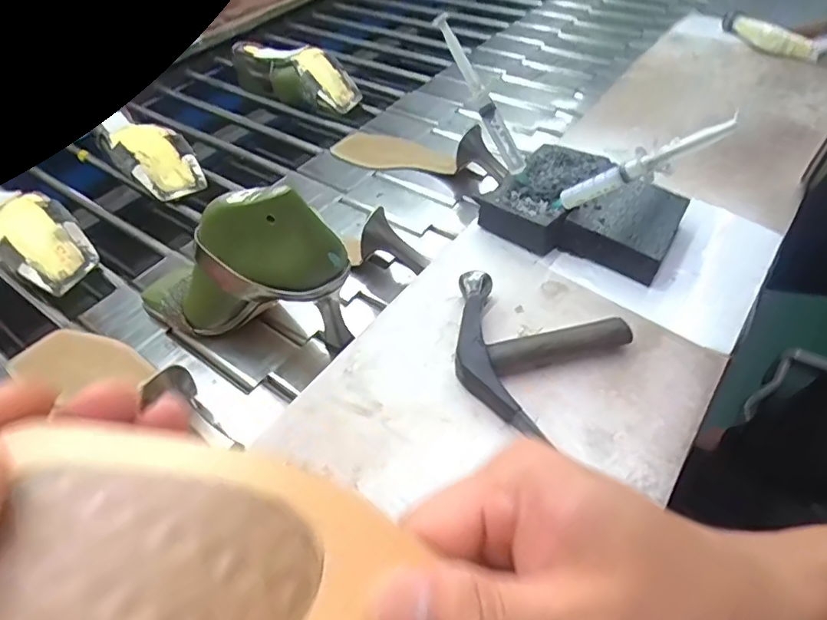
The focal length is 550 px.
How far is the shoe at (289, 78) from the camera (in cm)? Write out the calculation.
Edge pixels: (232, 61), (359, 90)
Real span across the line of sight: about 20.9 cm
Apparent span = sqrt((359 - 232)^2 + (90 - 61)^2) = 130 px
Depth = focal length * real span / apparent span = 550 * 20.9 / 130 = 88.4 cm
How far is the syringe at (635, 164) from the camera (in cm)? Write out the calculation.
Edge pixels: (552, 205), (737, 124)
Real span across the line of sight: about 15.8 cm
Apparent span = sqrt((737 - 552)^2 + (205 - 124)^2) = 202 px
Depth = focal length * real span / apparent span = 550 * 15.8 / 202 = 43.0 cm
